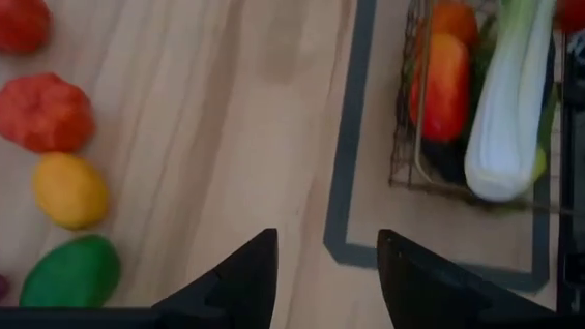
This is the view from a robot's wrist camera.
At what distance from the camera does the leek at (x=499, y=161) appear?
24.7 centimeters
please estimate depth for the fruit at (x=68, y=184)
29.5 centimeters
Ignore everything else; how wide is the fruit at (x=68, y=184)?
7.4 centimeters
If you measured straight from the leek at (x=499, y=161) to the fruit at (x=68, y=184) with a ruler, what would you get?
35.8 centimeters
